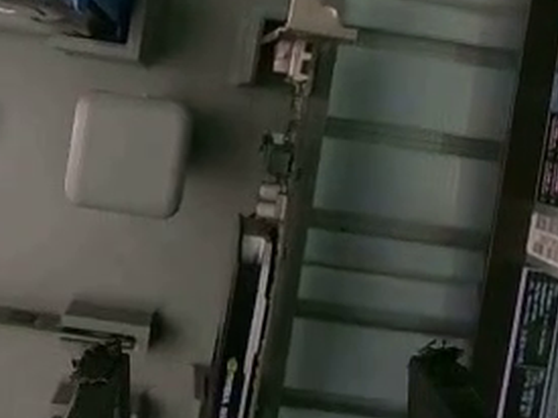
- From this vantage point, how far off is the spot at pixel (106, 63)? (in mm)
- Estimated at 326 millimetres.
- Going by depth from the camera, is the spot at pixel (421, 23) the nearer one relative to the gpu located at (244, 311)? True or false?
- false
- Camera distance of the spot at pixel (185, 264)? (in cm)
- I'd estimate 34.0 centimetres.
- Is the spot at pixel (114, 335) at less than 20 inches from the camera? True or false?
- true
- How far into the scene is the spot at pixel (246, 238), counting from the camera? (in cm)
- It's roughly 27.2 centimetres from the lens.
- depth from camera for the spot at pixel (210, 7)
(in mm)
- That's 328 millimetres.
